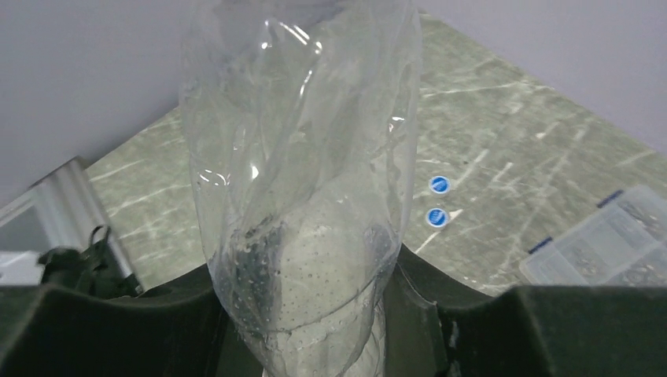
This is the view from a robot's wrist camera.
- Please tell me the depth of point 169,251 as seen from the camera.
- approximately 52.9 cm
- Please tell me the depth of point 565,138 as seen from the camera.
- approximately 52.6 cm
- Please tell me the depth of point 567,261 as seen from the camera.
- approximately 41.4 cm
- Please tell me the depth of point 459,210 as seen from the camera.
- approximately 49.8 cm
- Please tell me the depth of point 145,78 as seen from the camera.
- approximately 61.2 cm
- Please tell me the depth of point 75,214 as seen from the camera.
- approximately 57.7 cm
